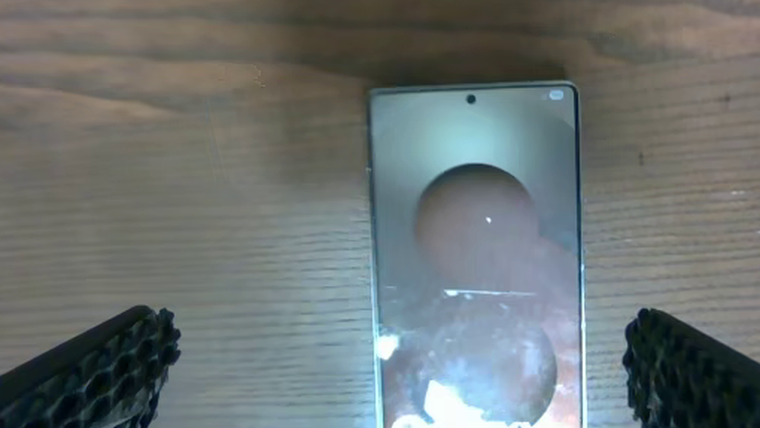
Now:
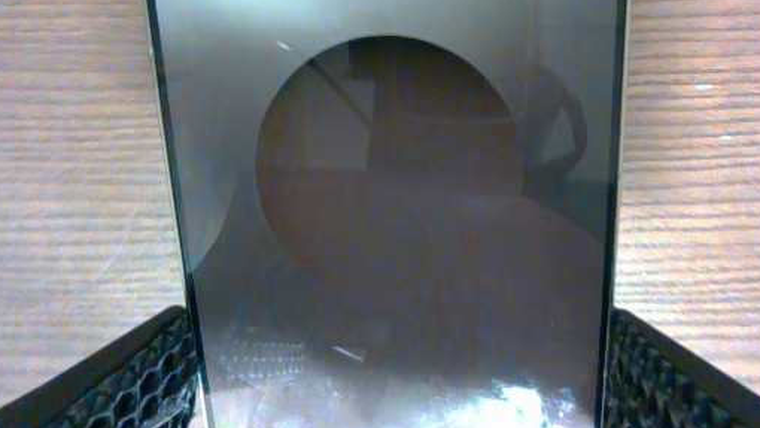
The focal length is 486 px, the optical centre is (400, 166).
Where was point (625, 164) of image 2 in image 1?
[680, 257]
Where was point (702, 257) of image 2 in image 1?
[755, 331]
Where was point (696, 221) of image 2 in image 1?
[746, 301]
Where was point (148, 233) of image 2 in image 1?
[301, 328]
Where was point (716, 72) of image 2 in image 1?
[744, 181]
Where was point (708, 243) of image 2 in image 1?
[759, 320]
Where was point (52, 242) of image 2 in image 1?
[226, 338]
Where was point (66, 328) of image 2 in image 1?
[232, 410]
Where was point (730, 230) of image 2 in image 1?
out of view
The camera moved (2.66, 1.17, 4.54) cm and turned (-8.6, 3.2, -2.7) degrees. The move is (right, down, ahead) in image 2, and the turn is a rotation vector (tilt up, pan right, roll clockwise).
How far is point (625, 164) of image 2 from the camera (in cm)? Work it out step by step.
Match in image 1: (680, 257)
Lens distortion: small
Corrected for the turn = (680, 257) rotated by (8.6, -3.2, 2.7) degrees = (638, 193)
Parallax in y = 193 - 164 = 29 px
Pixels from centre = 193 - 166 = 27 px
Depth = (focal length * move down - pixels from centre * move ahead) / parallax = (486 * 1.17 - 27 * 4.54) / 29 = (568.62 - 122.58) / 29 = 446.04 / 29 = 15.4 cm
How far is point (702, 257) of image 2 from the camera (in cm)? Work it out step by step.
Match in image 1: (755, 331)
Lens distortion: small
Corrected for the turn = (755, 331) rotated by (8.6, -3.2, 2.7) degrees = (696, 263)
Parallax in x = 696 - 702 = -6 px, too small to triangulate
Depth by eye: about 15.4 cm
